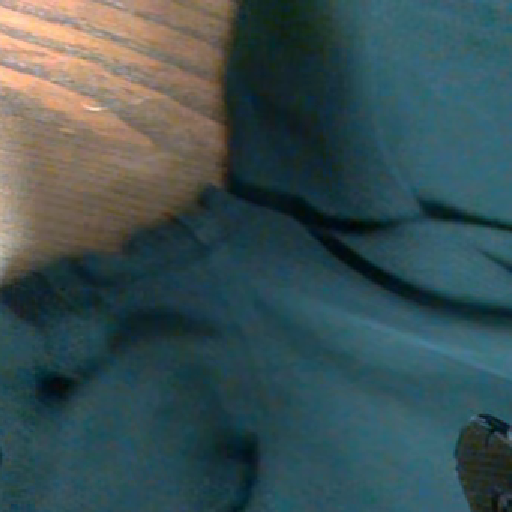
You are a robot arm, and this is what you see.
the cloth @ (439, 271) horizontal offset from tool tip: 9 centimeters right
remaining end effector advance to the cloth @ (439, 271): 12 centimeters
